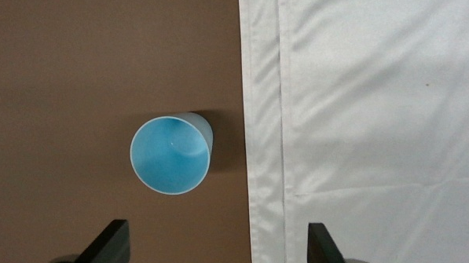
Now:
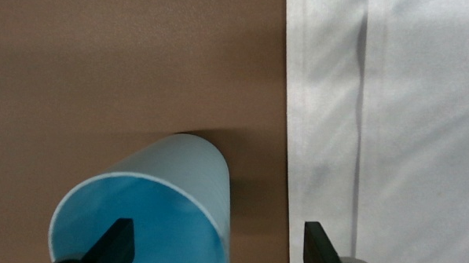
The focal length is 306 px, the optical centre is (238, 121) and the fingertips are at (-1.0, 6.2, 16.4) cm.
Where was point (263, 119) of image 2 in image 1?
[231, 104]
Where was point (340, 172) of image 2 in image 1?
[273, 133]
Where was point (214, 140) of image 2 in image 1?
[205, 116]
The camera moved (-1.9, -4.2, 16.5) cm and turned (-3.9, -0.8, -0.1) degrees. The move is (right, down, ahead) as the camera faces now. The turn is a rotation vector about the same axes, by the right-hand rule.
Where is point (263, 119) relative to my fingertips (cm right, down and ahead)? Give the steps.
In image 1: (231, 104)
Lens distortion: small
With the camera's turn undone = (231, 104) rotated by (3.9, 0.8, 0.1) degrees = (235, 83)
Shift in y = 83 - 119 = -36 px
Pixels from centre = 83 - 121 = -38 px
Depth = (focal length * move down - pixels from centre * move ahead) / shift = (306 * (-4.2) - (-38) * 16.5) / (-36) = (-1285.2 - (-627)) / (-36) = -658.2 / (-36) = 18.3 cm
Right of the camera = (x - centre x) * depth / focal length = (263 - 238) * 18.3 / 306 = 1.5 cm
Down from the camera = (y - centre y) * depth / focal length = (119 - 121) * 18.3 / 306 = -0.1 cm
Offset = (right, down, depth) - fingertips = (1.5, -0.1, 18.3) - (-1.0, 6.2, 16.4) = (2.5, -6.3, 1.9) cm
Is that point where the fingertips would close? no
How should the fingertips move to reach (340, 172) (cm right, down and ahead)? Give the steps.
In image 1: (273, 133)
Lens distortion: small
With the camera's turn undone = (273, 133) rotated by (3.9, 0.8, 0.1) degrees = (277, 112)
Shift in x = 277 - 340 = -63 px
Pixels from centre = 277 - 238 = 39 px
Depth = (focal length * move right - pixels from centre * move ahead) / shift = (306 * (-1.9) - 39 * 16.5) / (-63) = (-581.4 - 643.5) / (-63) = -1224.9 / (-63) = 19.4 cm
Right of the camera = (x - centre x) * depth / focal length = (340 - 238) * 19.4 / 306 = 6.5 cm
Down from the camera = (y - centre y) * depth / focal length = (172 - 121) * 19.4 / 306 = 3.2 cm
Offset = (right, down, depth) - fingertips = (6.5, 3.2, 19.4) - (-1.0, 6.2, 16.4) = (7.5, -3.0, 3.0) cm
Is that point where the fingertips would close? no
